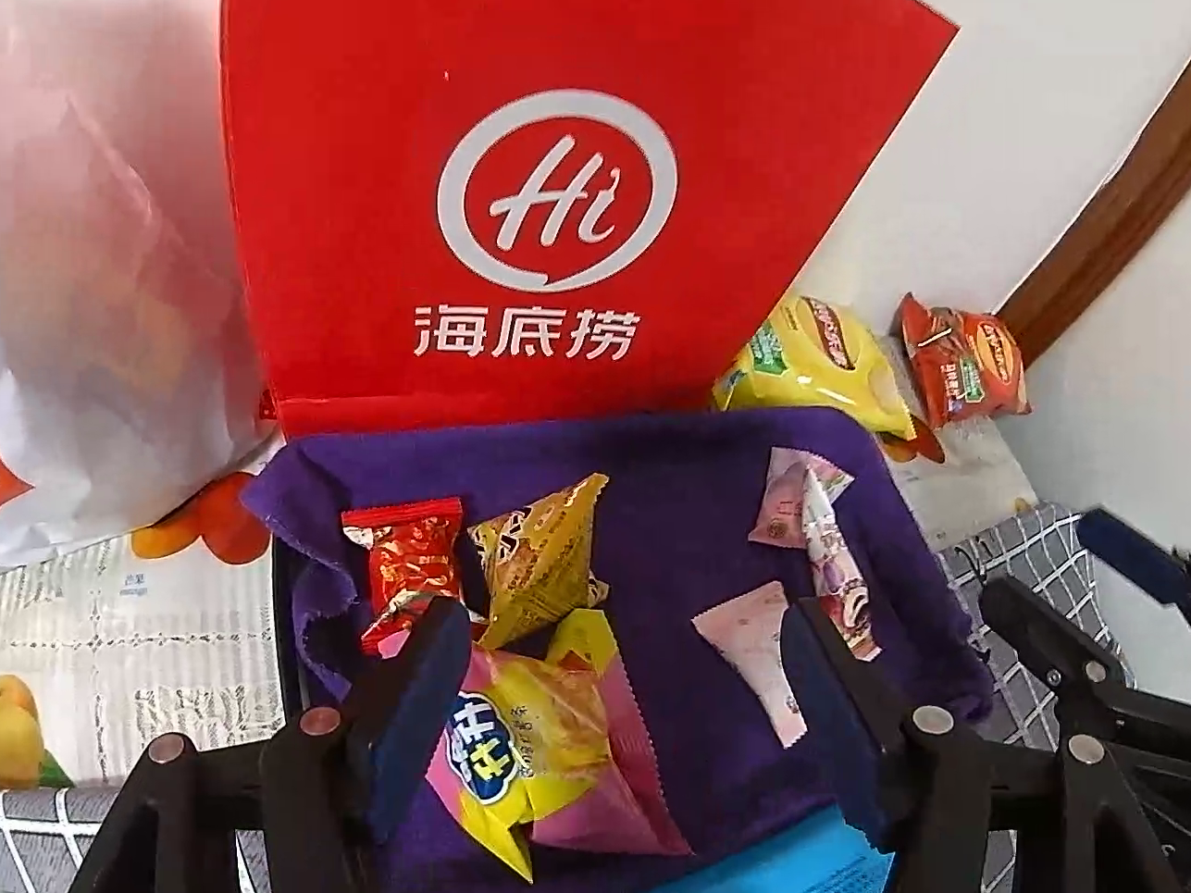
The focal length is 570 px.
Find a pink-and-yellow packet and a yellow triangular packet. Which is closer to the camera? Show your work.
Pink-and-yellow packet: at (544, 744), depth ≈ 16.0 cm
Yellow triangular packet: at (539, 559), depth ≈ 19.5 cm
Comparison: 16.0 < 19.5
Closer to the camera: pink-and-yellow packet
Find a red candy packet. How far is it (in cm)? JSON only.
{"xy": [410, 559], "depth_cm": 22.3}
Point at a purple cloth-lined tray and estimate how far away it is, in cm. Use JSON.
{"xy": [683, 522], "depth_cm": 30.1}
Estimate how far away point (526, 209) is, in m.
0.180
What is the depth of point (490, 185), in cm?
16.8
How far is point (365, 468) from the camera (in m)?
0.240
